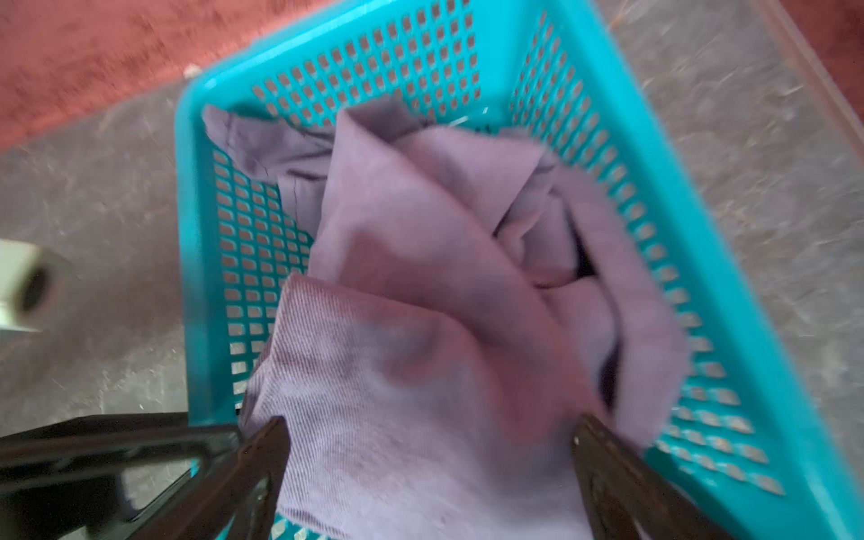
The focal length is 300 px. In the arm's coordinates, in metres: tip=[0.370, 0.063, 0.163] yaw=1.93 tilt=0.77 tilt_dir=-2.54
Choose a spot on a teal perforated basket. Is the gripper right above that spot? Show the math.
Teal perforated basket: at (487, 64)
Where the gripper would land: (472, 392)
Offset right in the image ≈ 0.025 m
Offset up in the image ≈ 0.236 m
Image right, in the arm's axes = (cos(yaw), sin(yaw)) = (cos(1.93), sin(1.93)) = (-0.352, 0.936)
Image up, in the arm's axes = (-sin(yaw), cos(yaw)) = (-0.936, -0.352)
Move = offset right × image right + offset up × image up = 0.025 × (-0.352, 0.936) + 0.236 × (-0.936, -0.352) = (-0.230, -0.060) m
New position = tip + move = (0.370, 0.063) + (-0.230, -0.060) = (0.140, 0.003) m
Length of the move = √((-0.230)² + (-0.060)²) = 0.238 m
Lined up (within 0.02 m)? 0.238 ≥ 0.02, so no
